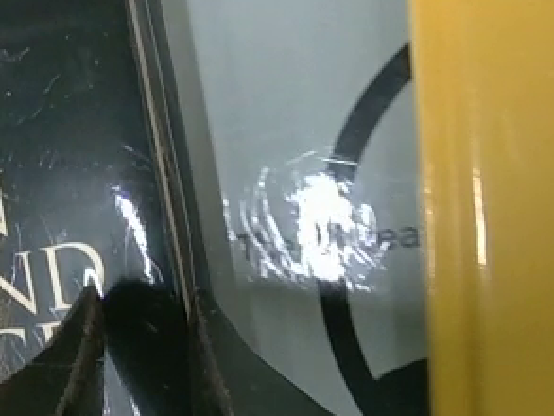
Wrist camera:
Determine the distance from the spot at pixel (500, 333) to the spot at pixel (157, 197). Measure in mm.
67 millimeters

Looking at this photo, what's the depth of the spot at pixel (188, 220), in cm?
16.0 centimeters

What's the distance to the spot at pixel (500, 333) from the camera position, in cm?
12.4 centimeters

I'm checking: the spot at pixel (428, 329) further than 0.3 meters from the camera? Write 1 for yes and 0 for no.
0

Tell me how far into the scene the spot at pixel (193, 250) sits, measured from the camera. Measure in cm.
15.9 centimeters

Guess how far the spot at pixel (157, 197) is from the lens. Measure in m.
0.147 meters

